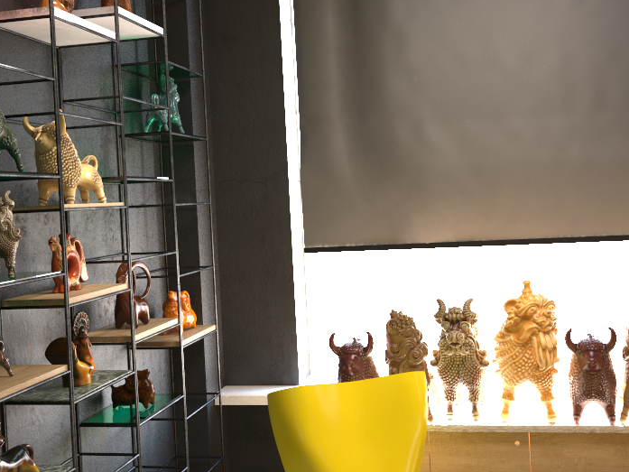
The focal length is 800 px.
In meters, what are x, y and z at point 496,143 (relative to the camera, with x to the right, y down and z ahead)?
(0.97, -0.49, 4.21)

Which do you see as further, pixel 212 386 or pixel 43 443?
pixel 212 386

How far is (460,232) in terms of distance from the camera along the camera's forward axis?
169 inches

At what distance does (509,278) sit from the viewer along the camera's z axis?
4509 millimetres

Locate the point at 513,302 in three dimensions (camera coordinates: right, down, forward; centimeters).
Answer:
(90, 30, 361)

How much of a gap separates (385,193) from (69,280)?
190 centimetres

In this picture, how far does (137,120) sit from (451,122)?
1.64 m

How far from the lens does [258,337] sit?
455cm

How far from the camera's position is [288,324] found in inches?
178

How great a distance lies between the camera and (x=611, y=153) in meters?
4.08

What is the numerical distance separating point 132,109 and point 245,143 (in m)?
0.76

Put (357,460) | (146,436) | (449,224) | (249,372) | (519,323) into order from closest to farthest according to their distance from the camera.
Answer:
(357,460)
(519,323)
(146,436)
(449,224)
(249,372)

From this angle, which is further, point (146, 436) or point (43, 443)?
point (146, 436)

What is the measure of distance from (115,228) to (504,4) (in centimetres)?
231

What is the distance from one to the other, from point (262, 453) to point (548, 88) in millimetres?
2552

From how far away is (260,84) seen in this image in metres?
4.47

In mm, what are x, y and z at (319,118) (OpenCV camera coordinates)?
(25, -652, 4409)

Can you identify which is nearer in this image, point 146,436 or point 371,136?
point 146,436

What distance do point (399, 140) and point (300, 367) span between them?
1398mm

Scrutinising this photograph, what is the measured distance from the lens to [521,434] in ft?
12.0

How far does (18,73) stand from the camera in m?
3.01

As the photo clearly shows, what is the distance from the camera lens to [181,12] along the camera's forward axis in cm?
423

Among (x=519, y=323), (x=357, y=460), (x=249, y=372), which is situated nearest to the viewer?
(x=357, y=460)
